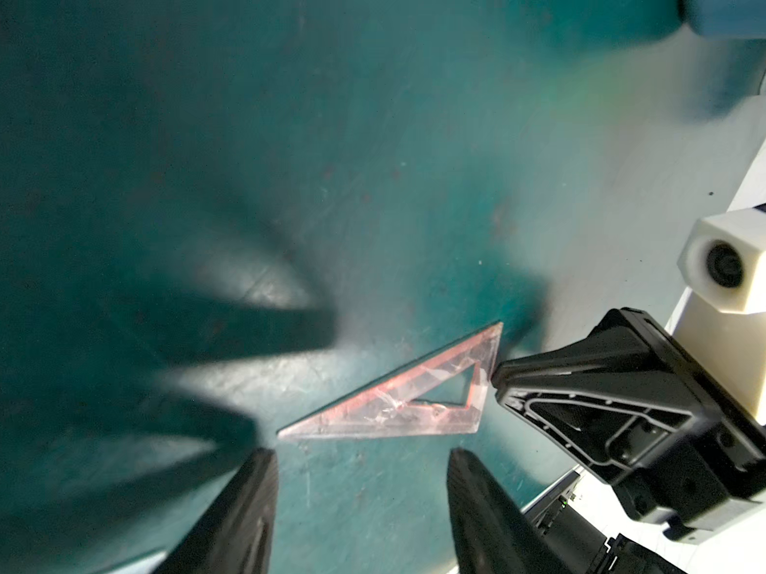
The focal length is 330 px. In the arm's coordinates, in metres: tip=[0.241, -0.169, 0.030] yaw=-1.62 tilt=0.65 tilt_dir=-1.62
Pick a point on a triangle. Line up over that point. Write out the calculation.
Triangle: at (380, 411)
Going straight down, the gripper lands at: (325, 418)
Error right in the picture ≈ 0.025 m
Error up in the picture ≈ -0.013 m (as if seen from straight overhead; perspective puts the point's pixel above the landing spot)
Picture right, in the arm's axes = (cos(yaw), sin(yaw)) = (cos(-1.62), sin(-1.62)) = (-0.049, -0.999)
Picture up, in the arm's axes = (-sin(yaw), cos(yaw)) = (0.999, -0.049)
Move = error right · picture right + error up · picture up = 0.025 · (-0.049, -0.999) + (-0.013) · (0.999, -0.049) = (-0.014, -0.024) m
New position = tip + move = (0.241, -0.169) + (-0.014, -0.024) = (0.227, -0.193) m
Length of the move = √((-0.014)² + (-0.024)²) = 0.028 m
Lined up before the move (within 0.02 m)? 0.028 ≥ 0.02, so no
